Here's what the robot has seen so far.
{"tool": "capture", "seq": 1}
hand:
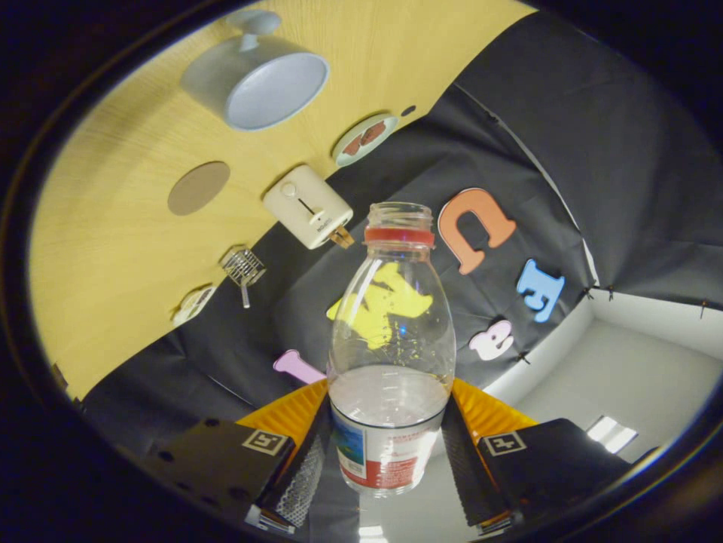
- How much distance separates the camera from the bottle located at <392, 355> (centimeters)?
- Looks like 9.4 centimetres.
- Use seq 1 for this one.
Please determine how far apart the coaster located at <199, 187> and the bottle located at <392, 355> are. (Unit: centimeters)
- ~35.6 centimetres
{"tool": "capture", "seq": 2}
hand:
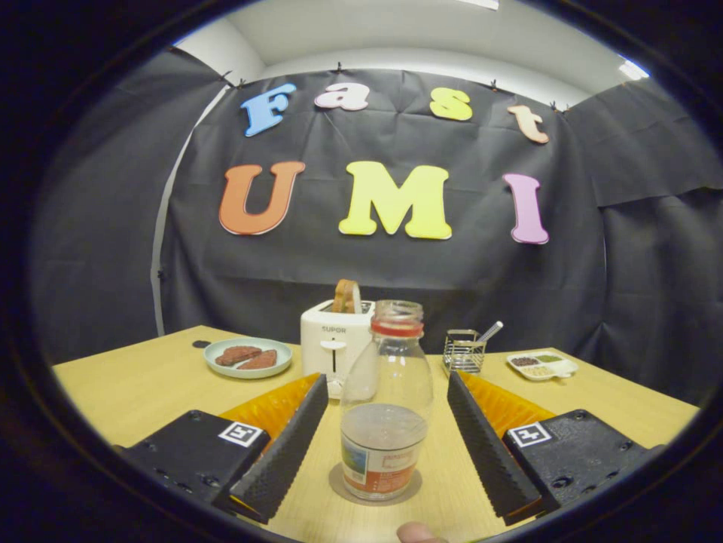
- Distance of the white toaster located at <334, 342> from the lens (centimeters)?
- Roughly 34.6 centimetres from the viewpoint.
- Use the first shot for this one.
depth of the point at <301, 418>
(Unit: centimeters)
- 9.1 centimetres.
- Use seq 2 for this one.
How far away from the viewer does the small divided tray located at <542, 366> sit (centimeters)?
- Close to 41.6 centimetres.
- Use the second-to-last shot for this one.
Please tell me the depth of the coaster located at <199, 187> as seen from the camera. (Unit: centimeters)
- That's 28.0 centimetres.
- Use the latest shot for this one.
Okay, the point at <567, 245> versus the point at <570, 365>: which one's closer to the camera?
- the point at <570, 365>
